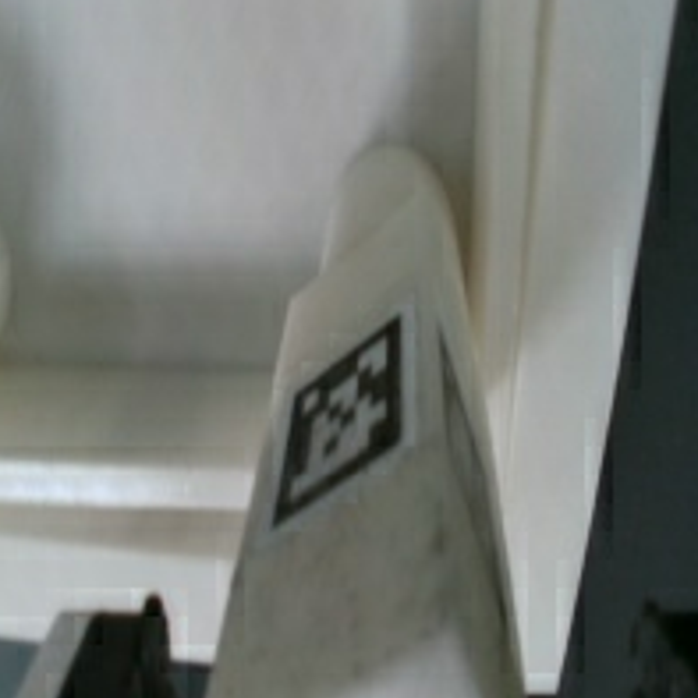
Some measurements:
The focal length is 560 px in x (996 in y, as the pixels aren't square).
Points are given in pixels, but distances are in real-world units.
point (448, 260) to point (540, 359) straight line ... 23 mm.
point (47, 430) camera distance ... 143 mm.
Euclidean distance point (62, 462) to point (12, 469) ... 12 mm.
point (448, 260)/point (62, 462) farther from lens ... Point (62, 462).
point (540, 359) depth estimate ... 117 mm.
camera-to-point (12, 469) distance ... 138 mm.
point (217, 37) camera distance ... 130 mm.
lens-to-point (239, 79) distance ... 132 mm.
